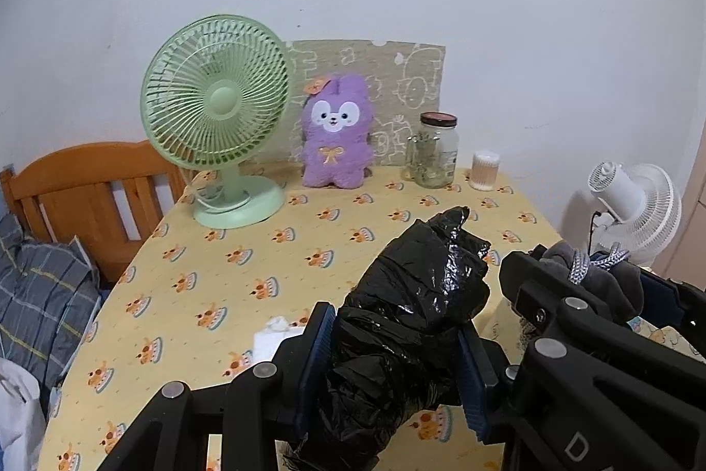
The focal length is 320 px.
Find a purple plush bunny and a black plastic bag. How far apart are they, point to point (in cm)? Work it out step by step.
Purple plush bunny: at (337, 116), depth ≈ 55.0 cm
Black plastic bag: at (394, 351), depth ≈ 9.0 cm
Gap in the image plane ≈ 26.0 cm
Depth gap = 55.0 − 9.0 = 46.0 cm
Distance = √(gap in the image plane² + depth gap²) = √(26.0² + 46.0²) = 52.8 cm
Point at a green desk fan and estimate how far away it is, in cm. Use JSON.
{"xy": [214, 88], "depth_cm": 31.6}
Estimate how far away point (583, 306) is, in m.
0.07
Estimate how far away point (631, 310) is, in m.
0.09
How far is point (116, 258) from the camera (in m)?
0.68
